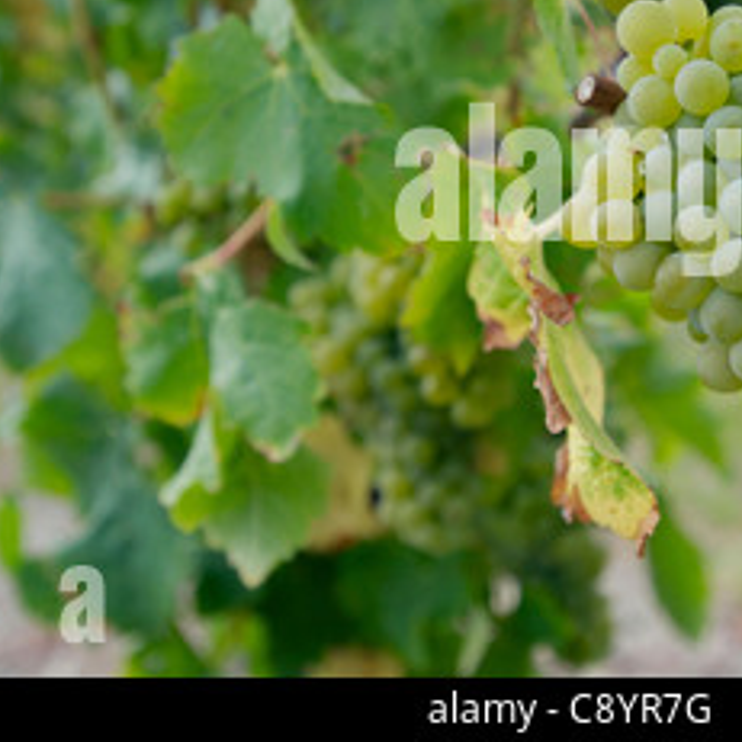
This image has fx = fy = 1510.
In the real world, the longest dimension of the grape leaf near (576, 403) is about 0.09m.
